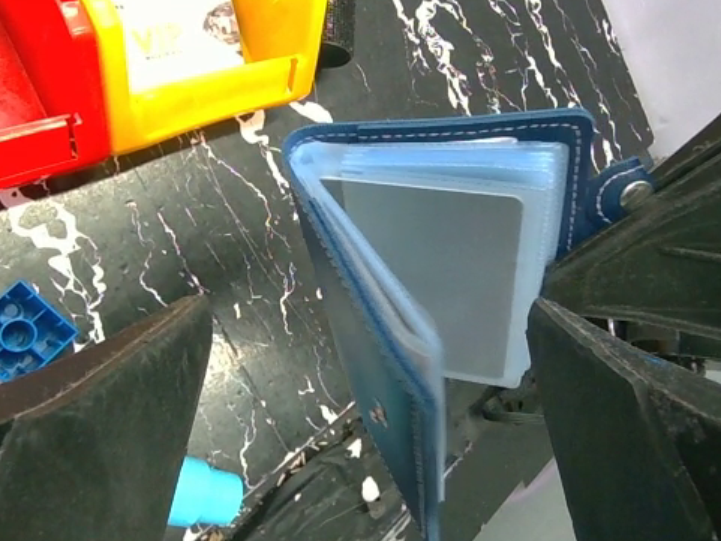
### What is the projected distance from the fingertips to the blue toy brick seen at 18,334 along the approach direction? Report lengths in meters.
0.041 meters ahead.

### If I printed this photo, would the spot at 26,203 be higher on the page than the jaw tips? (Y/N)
Y.

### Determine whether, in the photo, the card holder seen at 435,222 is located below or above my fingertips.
The card holder seen at 435,222 appears above the fingertips in the photo.

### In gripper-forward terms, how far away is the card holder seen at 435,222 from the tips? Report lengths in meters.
Roughly 0.017 meters.

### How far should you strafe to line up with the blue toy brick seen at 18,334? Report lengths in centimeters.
Just about 14.3 centimeters to the left.

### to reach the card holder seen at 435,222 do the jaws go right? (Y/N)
Y.

